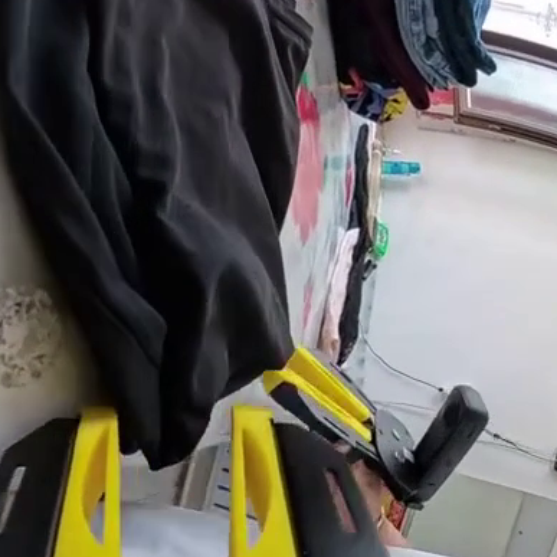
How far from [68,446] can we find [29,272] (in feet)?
0.171

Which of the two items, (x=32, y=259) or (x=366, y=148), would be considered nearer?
(x=32, y=259)

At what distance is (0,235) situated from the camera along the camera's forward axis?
9.3 centimetres

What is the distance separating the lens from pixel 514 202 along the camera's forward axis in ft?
6.539

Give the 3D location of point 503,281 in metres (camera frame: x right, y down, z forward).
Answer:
(1.117, -0.050, 1.925)

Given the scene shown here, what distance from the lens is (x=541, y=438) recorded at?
1686 millimetres

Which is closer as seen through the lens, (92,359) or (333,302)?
(92,359)

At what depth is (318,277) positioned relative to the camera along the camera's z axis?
2.128 feet

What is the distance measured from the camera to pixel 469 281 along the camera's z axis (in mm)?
1966

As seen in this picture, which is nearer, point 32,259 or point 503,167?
point 32,259

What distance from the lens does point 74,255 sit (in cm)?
10.8

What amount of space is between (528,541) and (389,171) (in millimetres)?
1979

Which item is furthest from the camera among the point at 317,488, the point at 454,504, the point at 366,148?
the point at 454,504

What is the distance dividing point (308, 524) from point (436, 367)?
1998mm

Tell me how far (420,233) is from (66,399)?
2.142 meters

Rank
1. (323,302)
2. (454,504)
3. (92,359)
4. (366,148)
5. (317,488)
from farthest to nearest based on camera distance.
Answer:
1. (454,504)
2. (366,148)
3. (323,302)
4. (92,359)
5. (317,488)

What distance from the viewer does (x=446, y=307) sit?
196.1cm

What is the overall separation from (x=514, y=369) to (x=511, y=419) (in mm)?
238

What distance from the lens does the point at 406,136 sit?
7.231 feet

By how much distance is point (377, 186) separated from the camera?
1.883 meters

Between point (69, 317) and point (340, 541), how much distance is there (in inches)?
4.09

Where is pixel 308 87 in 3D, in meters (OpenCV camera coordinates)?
(0.042, -0.227, 0.472)

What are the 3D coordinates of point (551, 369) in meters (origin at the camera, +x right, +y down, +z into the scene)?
(1.363, 0.332, 1.763)
